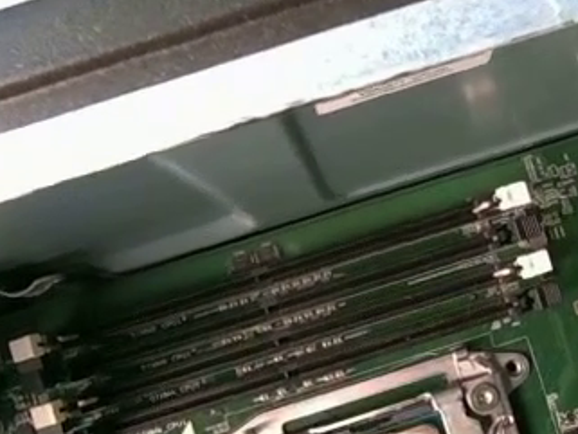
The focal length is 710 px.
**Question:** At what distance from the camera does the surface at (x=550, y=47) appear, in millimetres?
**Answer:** 120 mm

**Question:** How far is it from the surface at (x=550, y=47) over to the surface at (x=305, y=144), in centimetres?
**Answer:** 4.8 cm

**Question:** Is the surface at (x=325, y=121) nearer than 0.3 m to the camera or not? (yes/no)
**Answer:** yes

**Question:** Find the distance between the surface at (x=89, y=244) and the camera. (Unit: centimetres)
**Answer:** 19.0 cm

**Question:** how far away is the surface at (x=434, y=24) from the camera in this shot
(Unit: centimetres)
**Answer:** 7.4 cm

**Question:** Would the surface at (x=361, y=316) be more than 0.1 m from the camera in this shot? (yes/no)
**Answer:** yes

